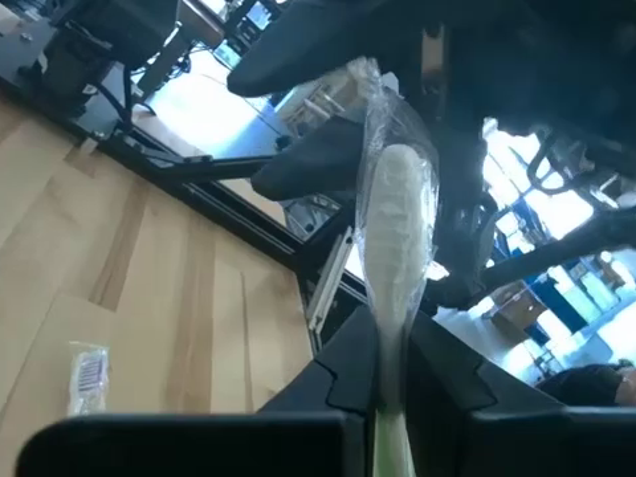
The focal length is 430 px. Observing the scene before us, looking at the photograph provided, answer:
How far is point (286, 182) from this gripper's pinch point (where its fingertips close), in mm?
50

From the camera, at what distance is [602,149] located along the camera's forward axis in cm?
13.4

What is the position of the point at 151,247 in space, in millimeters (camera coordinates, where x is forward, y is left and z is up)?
(439, 164, -9)

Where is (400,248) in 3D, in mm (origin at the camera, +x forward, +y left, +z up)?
(91, -18, -2)

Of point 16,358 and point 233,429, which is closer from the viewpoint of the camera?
point 233,429

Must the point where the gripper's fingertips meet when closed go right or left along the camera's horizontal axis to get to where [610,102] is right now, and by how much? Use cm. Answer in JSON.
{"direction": "right", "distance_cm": 7.6}

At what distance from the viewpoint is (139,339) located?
345mm

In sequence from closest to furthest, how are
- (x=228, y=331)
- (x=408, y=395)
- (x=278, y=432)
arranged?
(x=278, y=432) < (x=408, y=395) < (x=228, y=331)

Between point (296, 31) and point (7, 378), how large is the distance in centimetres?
26.1

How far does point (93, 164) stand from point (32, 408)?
0.28 meters

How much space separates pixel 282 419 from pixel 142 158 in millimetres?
524

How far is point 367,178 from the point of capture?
0.10m

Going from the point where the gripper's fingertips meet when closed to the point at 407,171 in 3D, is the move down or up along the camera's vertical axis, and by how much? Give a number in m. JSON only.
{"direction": "up", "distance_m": 0.035}

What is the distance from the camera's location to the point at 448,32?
0.14m

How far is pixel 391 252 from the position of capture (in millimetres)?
91

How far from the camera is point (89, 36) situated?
1.410ft

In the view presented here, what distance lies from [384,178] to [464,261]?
103 mm

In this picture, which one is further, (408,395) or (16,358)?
(16,358)

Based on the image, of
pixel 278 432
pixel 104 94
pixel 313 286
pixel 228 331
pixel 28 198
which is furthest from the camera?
pixel 313 286

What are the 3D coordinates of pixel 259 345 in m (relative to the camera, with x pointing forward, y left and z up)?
(0.450, 0.060, -0.111)

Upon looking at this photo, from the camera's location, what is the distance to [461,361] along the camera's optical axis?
2.80 inches

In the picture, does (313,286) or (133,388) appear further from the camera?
(313,286)

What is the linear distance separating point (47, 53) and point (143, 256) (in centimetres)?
22.4

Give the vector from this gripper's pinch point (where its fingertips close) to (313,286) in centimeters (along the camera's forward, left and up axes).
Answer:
(49.2, 2.3, -4.7)

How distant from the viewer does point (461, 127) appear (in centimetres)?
15.1

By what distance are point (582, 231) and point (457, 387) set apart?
632 mm

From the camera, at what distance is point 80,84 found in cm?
45.5
